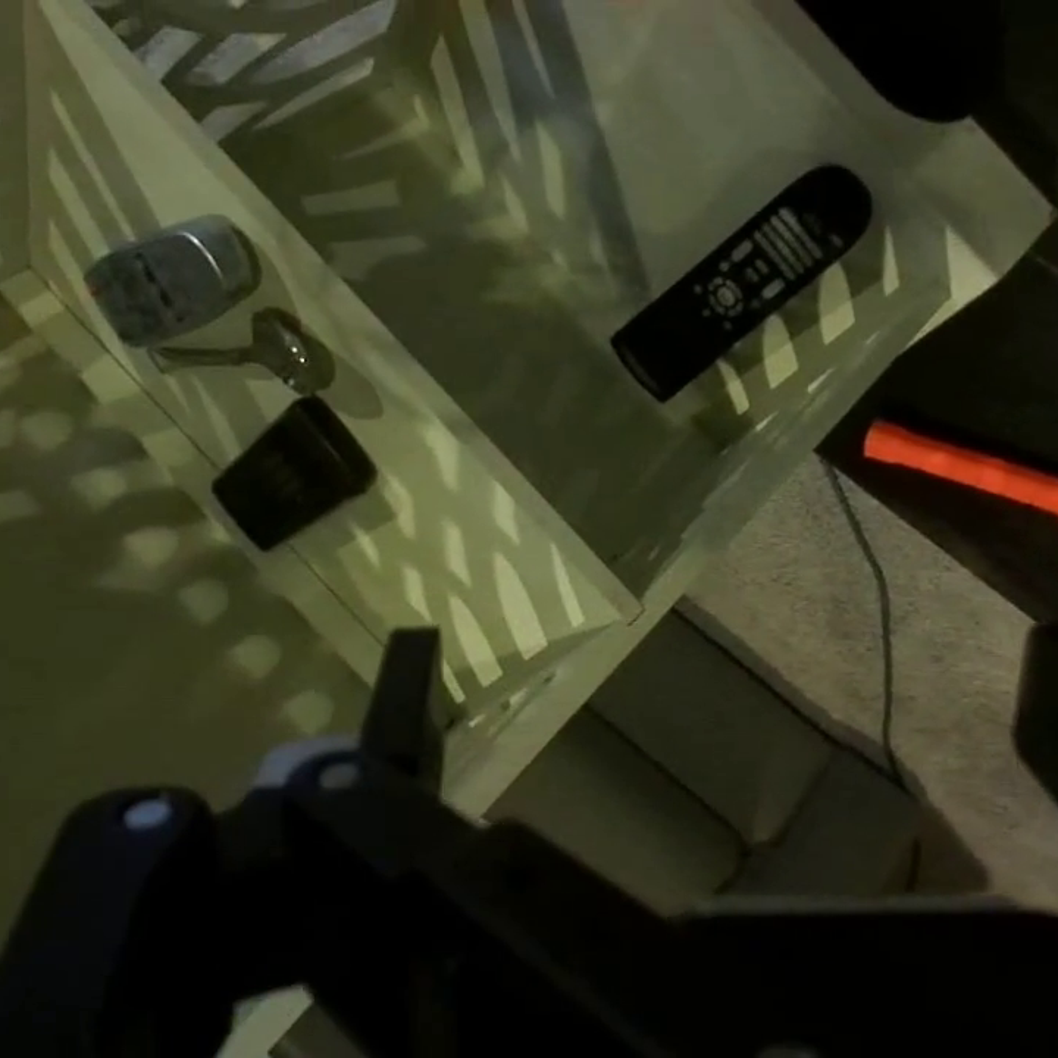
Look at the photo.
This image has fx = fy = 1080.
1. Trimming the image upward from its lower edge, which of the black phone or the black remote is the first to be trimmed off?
The black phone.
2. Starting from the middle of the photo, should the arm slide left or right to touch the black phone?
Left.
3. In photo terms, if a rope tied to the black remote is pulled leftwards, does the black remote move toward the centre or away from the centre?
Toward the centre.
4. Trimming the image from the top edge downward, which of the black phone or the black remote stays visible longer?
The black phone.
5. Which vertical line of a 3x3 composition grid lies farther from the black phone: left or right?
Right.
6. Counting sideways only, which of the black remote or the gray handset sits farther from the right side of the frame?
The gray handset.
